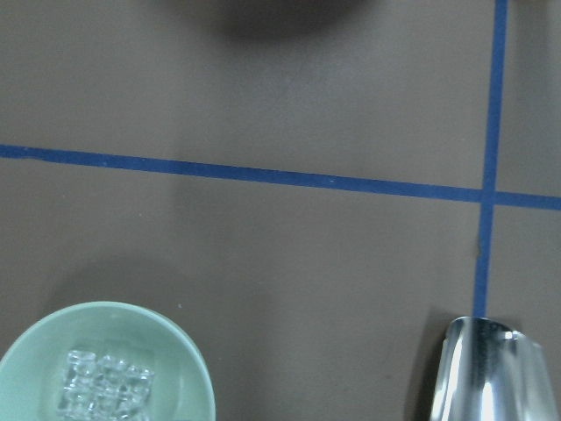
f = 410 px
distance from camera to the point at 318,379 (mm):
296
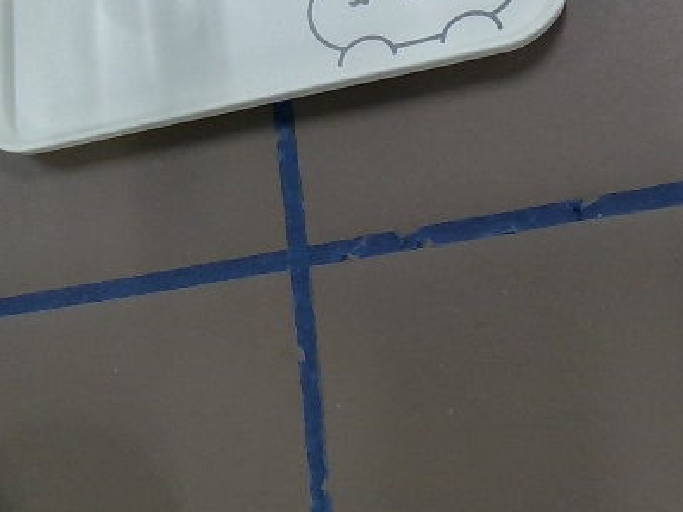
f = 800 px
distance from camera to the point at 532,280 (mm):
340
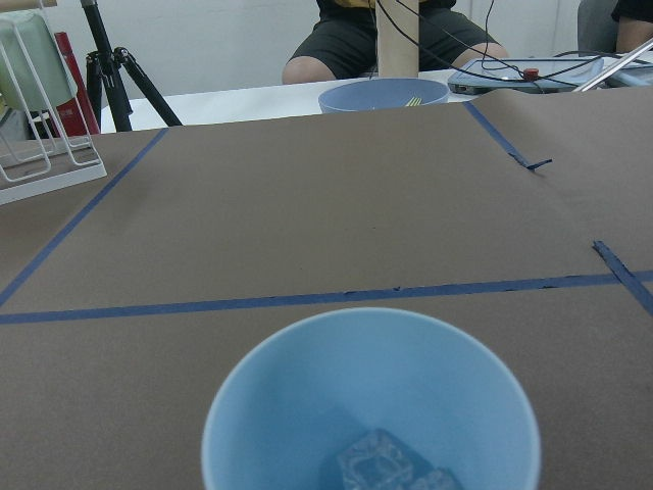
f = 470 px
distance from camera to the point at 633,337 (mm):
240
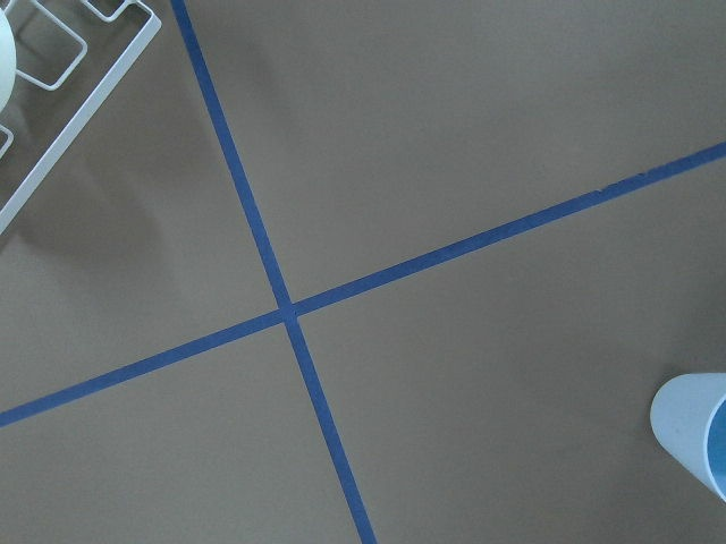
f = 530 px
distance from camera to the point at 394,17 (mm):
384
